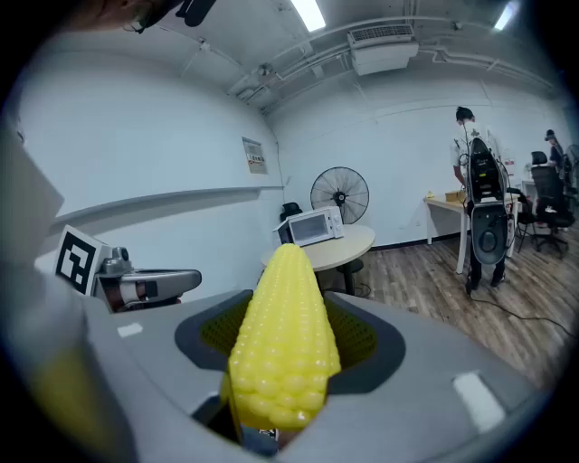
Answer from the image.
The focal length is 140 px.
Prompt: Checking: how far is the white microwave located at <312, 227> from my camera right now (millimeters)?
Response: 1149 mm

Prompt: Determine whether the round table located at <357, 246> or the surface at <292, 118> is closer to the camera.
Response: The round table located at <357, 246>

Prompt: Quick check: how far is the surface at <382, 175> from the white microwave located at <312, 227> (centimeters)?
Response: 158.9 cm

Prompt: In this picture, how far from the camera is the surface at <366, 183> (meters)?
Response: 1.929 m

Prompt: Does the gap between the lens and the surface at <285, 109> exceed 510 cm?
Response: No

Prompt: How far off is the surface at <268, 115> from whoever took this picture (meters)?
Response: 2.244 m

